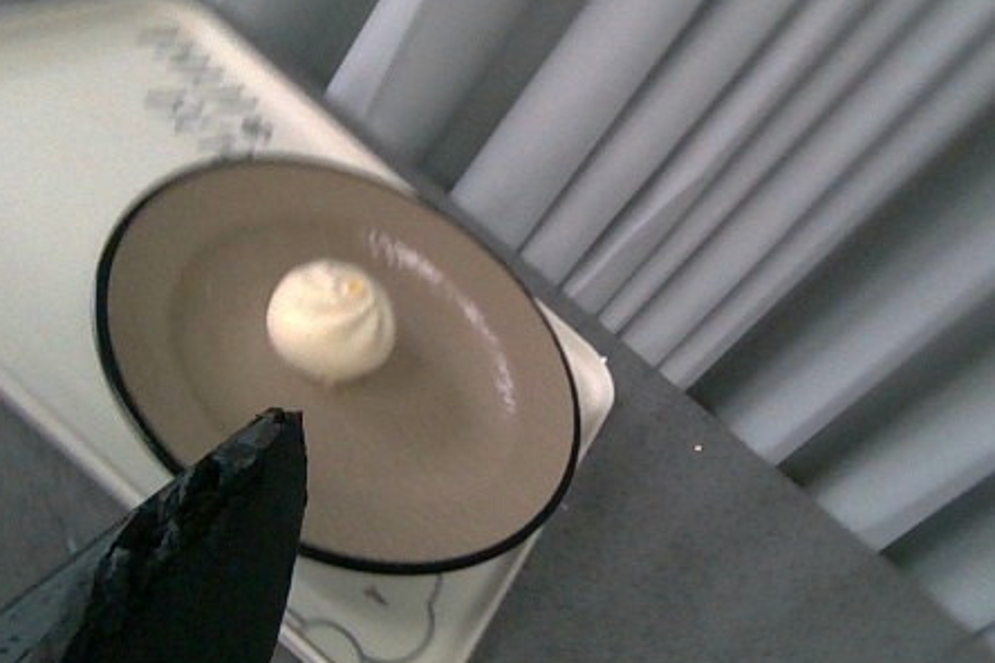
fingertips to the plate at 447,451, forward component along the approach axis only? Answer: About 22 centimeters.
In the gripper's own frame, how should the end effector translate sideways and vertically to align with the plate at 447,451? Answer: Shift 7 centimeters left and 22 centimeters down.
